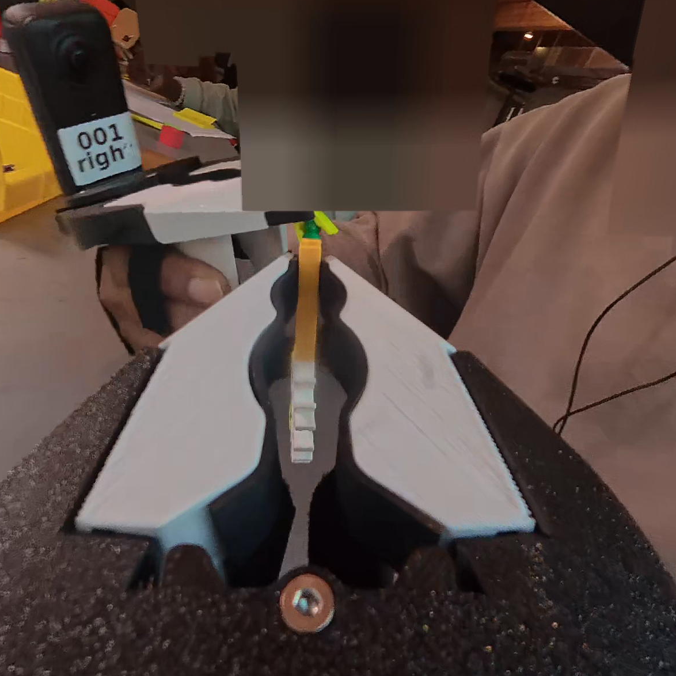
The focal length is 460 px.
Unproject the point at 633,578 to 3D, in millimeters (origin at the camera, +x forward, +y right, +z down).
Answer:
(63, 37, 30)

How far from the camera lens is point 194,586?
5.8 cm

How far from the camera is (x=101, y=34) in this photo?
20.7cm

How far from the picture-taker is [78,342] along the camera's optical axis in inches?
11.98

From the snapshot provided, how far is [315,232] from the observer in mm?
147

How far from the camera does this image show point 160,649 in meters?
0.050

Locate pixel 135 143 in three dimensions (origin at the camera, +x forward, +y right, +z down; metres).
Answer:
(0.247, -0.115, -0.111)

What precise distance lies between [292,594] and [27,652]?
29mm

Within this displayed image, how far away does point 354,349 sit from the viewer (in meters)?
0.101

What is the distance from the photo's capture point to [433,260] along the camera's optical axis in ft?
1.296

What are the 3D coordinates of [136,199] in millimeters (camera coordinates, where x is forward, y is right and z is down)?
(180, -82, -57)

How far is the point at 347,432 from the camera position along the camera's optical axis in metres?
0.080

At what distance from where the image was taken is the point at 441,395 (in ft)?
0.287
